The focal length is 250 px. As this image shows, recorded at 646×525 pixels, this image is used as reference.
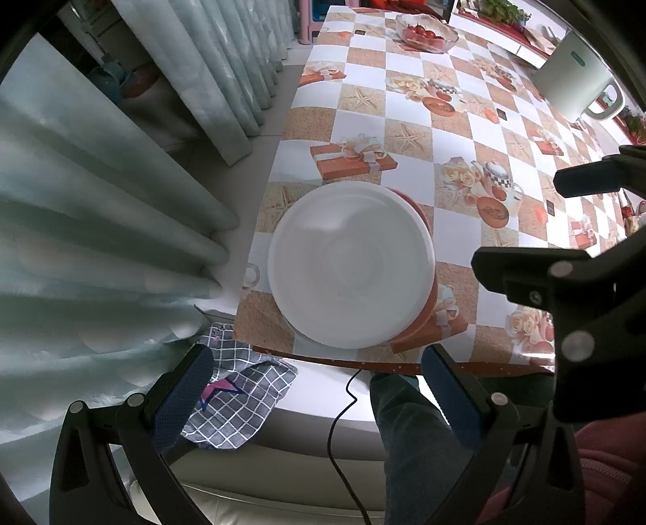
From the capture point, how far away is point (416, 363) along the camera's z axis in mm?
239

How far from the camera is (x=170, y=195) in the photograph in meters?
0.521

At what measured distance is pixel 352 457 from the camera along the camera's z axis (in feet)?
2.345

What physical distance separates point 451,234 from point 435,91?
25.1cm

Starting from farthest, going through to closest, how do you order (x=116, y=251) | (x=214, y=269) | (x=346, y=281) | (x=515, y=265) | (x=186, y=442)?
(x=214, y=269), (x=186, y=442), (x=116, y=251), (x=346, y=281), (x=515, y=265)

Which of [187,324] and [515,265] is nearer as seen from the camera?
[515,265]

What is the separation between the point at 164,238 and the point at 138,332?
237mm

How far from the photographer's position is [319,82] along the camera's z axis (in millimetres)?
295

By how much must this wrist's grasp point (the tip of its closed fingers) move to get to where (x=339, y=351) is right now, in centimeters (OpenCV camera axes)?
(2.3, 4.5, 11.5)

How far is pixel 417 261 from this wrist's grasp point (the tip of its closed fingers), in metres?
0.105

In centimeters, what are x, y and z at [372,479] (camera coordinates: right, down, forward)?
(15.7, 57.4, 50.4)

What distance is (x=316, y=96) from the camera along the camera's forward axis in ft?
0.954

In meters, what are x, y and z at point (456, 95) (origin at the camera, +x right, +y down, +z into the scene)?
(0.231, -0.296, 0.279)

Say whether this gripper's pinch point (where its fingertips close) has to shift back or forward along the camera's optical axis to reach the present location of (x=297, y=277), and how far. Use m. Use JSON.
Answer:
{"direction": "forward", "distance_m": 0.086}

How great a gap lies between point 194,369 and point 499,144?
442 millimetres

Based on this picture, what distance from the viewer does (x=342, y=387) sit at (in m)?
0.774

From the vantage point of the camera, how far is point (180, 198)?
1.824 feet

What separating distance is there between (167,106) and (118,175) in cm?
65.4

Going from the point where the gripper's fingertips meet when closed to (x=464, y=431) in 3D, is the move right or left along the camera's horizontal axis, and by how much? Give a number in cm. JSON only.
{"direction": "right", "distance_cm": 5.0}

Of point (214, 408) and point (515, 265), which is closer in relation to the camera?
point (515, 265)

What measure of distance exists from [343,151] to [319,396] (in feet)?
2.479

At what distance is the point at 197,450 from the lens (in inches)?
21.04

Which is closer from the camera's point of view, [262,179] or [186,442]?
[186,442]

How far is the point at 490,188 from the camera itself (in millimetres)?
255

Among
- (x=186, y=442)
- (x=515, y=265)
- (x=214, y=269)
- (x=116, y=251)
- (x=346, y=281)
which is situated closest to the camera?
(x=515, y=265)

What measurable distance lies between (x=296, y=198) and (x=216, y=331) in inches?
24.36

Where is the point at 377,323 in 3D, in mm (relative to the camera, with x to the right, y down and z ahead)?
(48, 39, 188)
